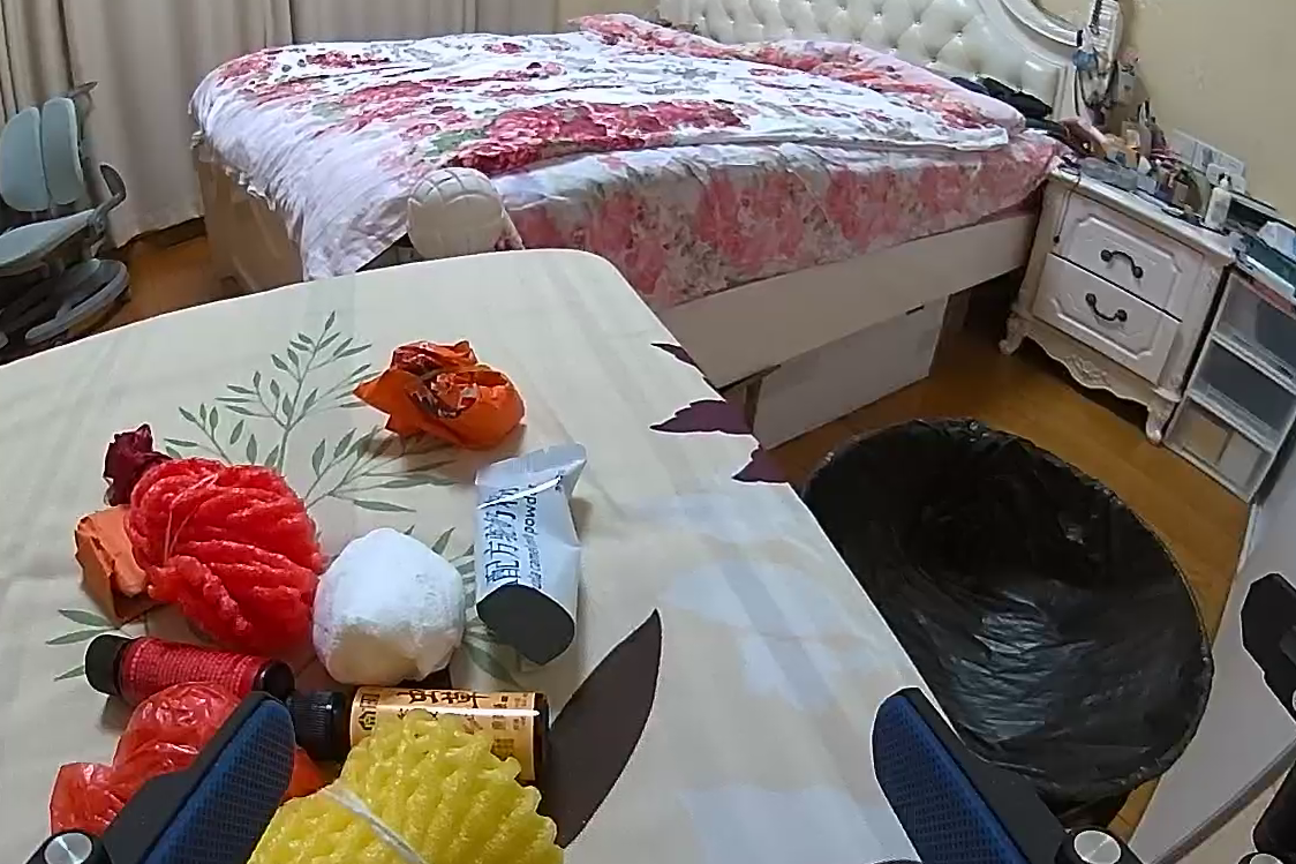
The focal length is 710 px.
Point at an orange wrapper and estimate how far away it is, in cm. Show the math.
Pixel: (432, 389)
Edge pixels: (407, 435), (481, 364)
Size in pixels = √((481 - 407)² + (435 - 364)²) = 103 px
Actual size ≈ 4.2 cm
Distance = focal length · actual size / size in pixels = 710 · 4.2 / 103 = 29.0 cm
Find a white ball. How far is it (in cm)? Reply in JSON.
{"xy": [387, 602], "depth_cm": 17.8}
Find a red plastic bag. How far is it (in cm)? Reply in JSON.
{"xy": [170, 727], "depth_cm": 13.7}
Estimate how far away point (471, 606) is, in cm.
22.7
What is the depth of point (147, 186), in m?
2.214
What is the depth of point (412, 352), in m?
0.271
